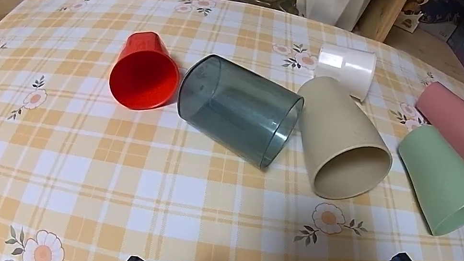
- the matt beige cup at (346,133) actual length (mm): 118
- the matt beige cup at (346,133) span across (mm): 63
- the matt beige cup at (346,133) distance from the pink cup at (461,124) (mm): 217
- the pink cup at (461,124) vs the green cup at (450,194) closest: green cup
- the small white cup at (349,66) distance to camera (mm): 312
